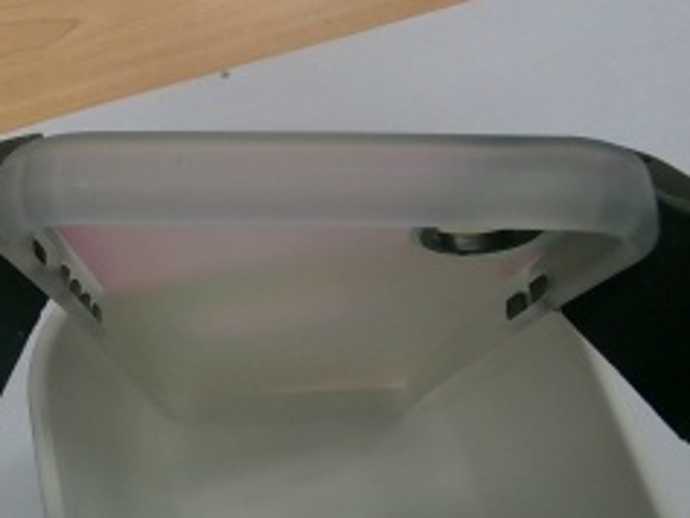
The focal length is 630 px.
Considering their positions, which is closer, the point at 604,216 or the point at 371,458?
the point at 604,216

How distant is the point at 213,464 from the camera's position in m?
0.19

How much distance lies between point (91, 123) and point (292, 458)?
5.45 inches

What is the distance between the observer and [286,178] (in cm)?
7.5

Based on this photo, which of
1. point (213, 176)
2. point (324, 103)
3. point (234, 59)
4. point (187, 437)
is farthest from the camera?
point (234, 59)

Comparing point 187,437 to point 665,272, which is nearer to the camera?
point 665,272

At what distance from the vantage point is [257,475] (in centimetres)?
18.9

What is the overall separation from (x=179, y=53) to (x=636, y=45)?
18.1 centimetres

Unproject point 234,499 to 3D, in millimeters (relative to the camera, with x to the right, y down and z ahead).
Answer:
(-33, 71, 187)

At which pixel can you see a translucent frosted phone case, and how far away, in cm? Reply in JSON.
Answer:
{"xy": [318, 190], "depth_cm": 7.6}

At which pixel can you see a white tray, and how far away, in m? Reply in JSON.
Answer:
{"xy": [342, 501], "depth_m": 0.190}

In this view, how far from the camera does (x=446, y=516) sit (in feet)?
0.63

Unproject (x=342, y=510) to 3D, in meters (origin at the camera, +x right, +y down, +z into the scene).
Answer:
(-0.002, 0.073, 0.189)

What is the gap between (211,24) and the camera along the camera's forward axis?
0.876 ft

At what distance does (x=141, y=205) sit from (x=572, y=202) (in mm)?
54

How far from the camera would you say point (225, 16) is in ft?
0.88

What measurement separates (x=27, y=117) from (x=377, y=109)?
0.14m

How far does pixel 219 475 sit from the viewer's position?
18.8cm

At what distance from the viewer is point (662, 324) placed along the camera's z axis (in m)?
0.09
